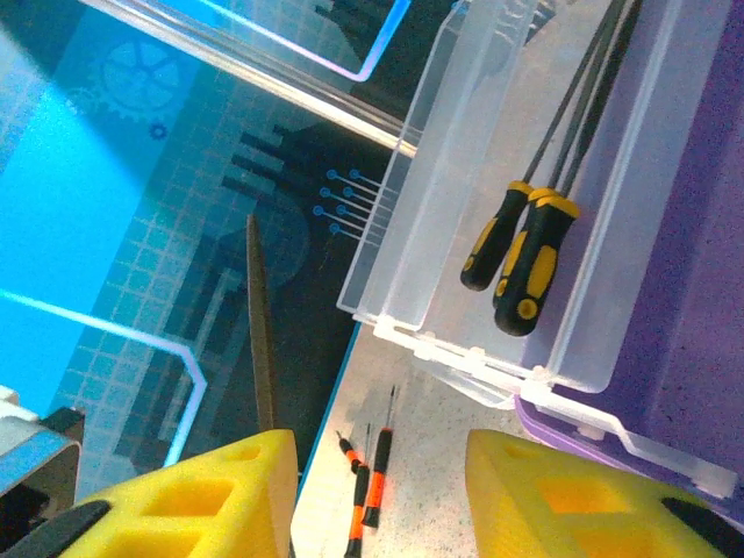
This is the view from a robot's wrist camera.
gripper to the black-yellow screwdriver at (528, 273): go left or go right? right
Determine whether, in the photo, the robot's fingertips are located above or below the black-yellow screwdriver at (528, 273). below
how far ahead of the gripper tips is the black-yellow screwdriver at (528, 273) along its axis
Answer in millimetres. 102 millimetres
